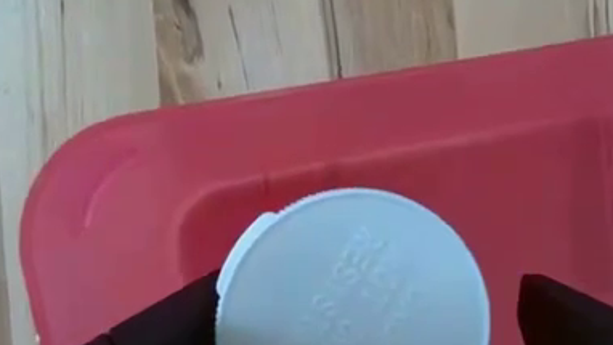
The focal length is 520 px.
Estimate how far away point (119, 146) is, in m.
0.144
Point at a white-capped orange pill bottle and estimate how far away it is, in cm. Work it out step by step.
Location: (353, 324)
Edges: (215, 328), (490, 328)
Apparent size = 490 − 215 = 275 px
Real size ≈ 4.5 cm
Depth = focal length × real size ÷ apparent size = 520 × 4.5 ÷ 275 = 8.5 cm
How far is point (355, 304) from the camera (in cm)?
8.4
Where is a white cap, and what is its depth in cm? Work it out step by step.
Location: (225, 294)
Edges: (215, 328), (490, 328)
Apparent size = 490 − 215 = 275 px
Real size ≈ 4.5 cm
Depth = focal length × real size ÷ apparent size = 520 × 4.5 ÷ 275 = 8.5 cm
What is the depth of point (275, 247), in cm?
8.4
